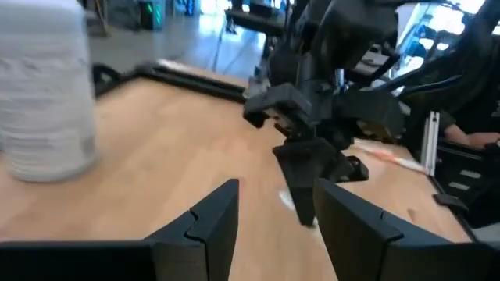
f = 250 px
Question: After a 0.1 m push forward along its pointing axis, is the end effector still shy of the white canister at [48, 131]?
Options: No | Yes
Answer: Yes

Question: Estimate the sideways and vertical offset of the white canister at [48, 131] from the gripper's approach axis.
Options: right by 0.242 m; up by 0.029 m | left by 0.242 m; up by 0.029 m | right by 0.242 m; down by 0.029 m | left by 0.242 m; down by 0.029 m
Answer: left by 0.242 m; down by 0.029 m

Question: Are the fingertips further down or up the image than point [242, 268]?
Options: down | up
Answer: up

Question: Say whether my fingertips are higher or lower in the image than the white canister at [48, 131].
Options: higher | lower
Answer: lower

